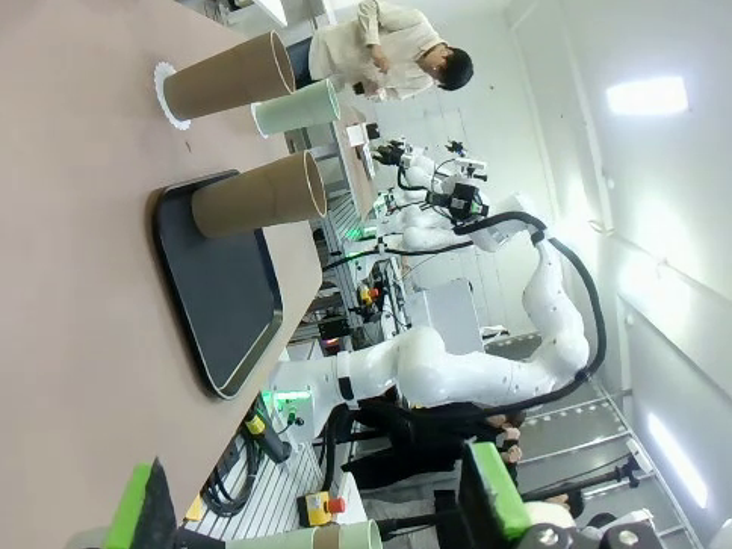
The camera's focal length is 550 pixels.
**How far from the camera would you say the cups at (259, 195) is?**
0.64 metres.

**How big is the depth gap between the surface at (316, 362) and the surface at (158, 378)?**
0.70 metres.

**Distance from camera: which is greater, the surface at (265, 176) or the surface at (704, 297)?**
The surface at (704, 297).

